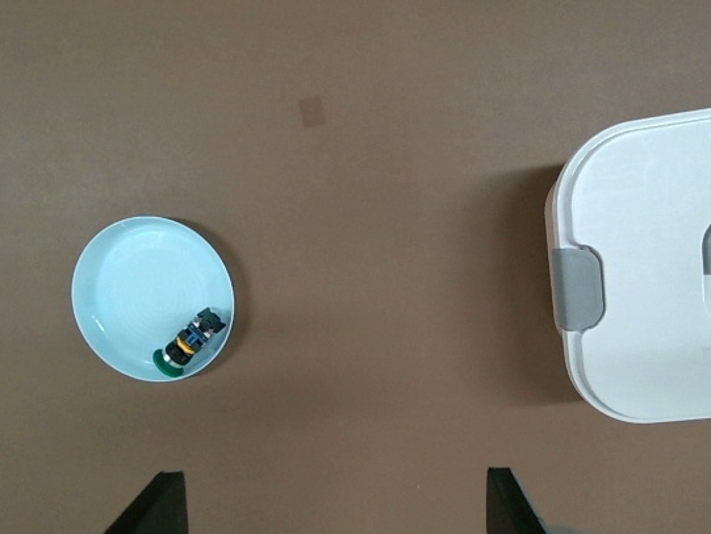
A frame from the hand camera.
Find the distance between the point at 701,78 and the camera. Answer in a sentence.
From the lens, the point at 701,78 is about 49.7 cm away.
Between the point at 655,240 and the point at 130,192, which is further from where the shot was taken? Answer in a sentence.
Looking at the point at 130,192 and the point at 655,240, the one further back is the point at 130,192.
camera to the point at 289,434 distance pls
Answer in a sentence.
The point at 289,434 is at a depth of 58.3 cm.
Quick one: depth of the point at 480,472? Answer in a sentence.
The point at 480,472 appears at a camera distance of 56.4 cm.
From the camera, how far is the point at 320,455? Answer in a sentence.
The distance from the camera to the point at 320,455 is 58.2 cm.
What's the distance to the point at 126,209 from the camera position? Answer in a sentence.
The point at 126,209 is at a depth of 57.4 cm.
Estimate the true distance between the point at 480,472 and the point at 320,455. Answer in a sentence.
The actual distance between the point at 480,472 and the point at 320,455 is close to 18.4 cm.
